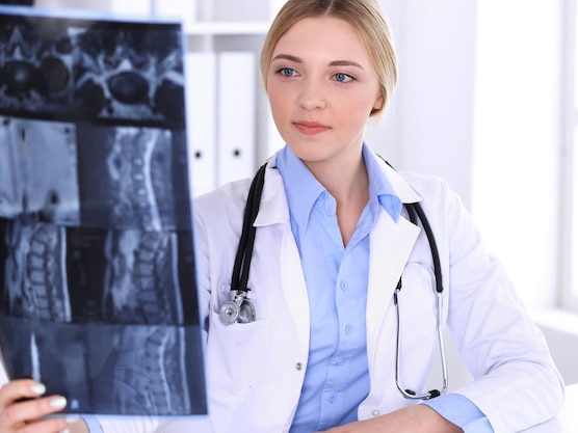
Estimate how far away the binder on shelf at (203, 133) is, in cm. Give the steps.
Edges: (201, 52), (201, 194)
Physical size ≈ 36.0 cm
Size in pixels = 194 - 52 = 142 px
Focal length ≈ 970 px
Depth = focal length · physical size / size in pixels = 970 · 36.0 / 142 = 245.9 cm
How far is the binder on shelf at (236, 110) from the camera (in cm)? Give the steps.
Edges: (236, 52), (235, 180)
Physical size ≈ 33.2 cm
Size in pixels = √((236 - 235)² + (180 - 52)²) = 128 px
Depth = focal length · physical size / size in pixels = 970 · 33.2 / 128 = 251.6 cm
